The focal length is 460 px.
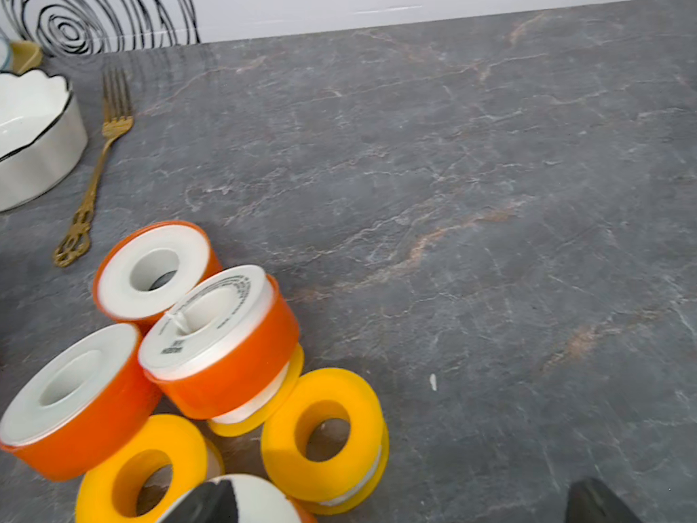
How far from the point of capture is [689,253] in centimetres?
26.3

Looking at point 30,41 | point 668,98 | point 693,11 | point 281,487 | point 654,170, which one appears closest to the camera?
point 281,487

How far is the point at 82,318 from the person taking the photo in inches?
12.57

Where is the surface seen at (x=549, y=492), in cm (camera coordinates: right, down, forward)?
(9.5, 10.0, 20.8)

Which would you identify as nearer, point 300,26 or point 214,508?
point 214,508

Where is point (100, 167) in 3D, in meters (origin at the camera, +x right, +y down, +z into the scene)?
(-0.203, -0.074, 0.404)

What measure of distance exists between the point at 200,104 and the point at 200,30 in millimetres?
144

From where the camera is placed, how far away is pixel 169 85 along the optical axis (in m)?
0.47

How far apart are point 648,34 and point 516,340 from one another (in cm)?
34.7

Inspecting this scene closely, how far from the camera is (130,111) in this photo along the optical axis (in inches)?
17.68

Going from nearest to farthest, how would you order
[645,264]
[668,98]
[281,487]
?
[281,487]
[645,264]
[668,98]

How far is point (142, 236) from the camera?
1.049 ft

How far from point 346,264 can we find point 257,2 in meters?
0.35

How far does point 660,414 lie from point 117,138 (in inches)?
18.01

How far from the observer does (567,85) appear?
1.238 ft

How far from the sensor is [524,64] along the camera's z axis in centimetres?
40.5

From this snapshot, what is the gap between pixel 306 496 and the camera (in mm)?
205

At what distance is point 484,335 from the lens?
258 mm

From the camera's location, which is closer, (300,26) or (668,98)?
(668,98)

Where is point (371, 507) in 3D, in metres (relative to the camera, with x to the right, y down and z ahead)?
(0.013, 0.108, 0.220)

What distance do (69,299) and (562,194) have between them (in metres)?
0.34

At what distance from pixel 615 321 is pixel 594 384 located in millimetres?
40

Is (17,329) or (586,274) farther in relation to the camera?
(17,329)
